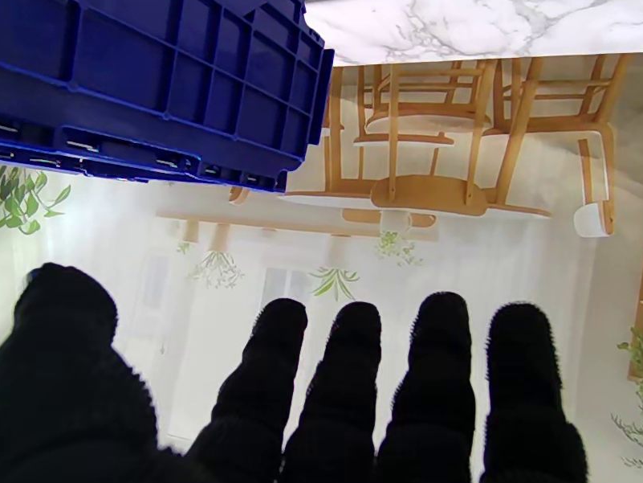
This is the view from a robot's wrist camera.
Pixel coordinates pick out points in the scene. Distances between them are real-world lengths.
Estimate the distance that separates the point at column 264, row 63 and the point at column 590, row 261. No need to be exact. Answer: Around 23 in.
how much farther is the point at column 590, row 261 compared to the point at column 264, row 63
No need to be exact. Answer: About 15 in.
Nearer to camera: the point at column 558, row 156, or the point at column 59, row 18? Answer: Looks like the point at column 59, row 18.
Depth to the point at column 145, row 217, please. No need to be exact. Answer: Depth: 31 in.
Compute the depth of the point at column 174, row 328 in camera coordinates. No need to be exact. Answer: 29 in.
